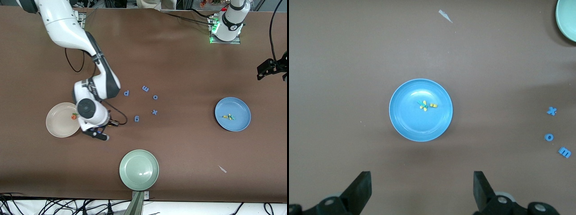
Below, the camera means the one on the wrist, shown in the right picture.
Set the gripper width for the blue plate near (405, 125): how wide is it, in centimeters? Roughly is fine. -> roughly 20 centimeters
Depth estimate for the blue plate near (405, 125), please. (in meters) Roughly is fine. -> roughly 0.56 meters
